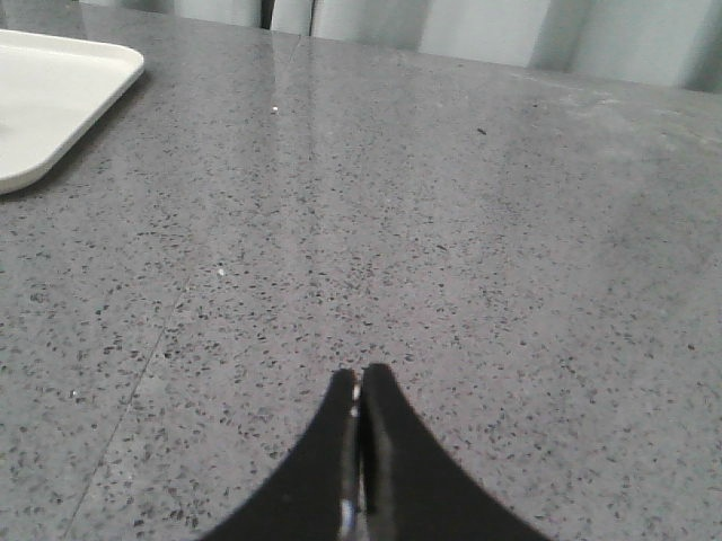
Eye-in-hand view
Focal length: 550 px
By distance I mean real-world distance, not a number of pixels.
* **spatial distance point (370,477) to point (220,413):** 12.4 centimeters
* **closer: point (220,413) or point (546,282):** point (220,413)
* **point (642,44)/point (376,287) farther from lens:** point (642,44)
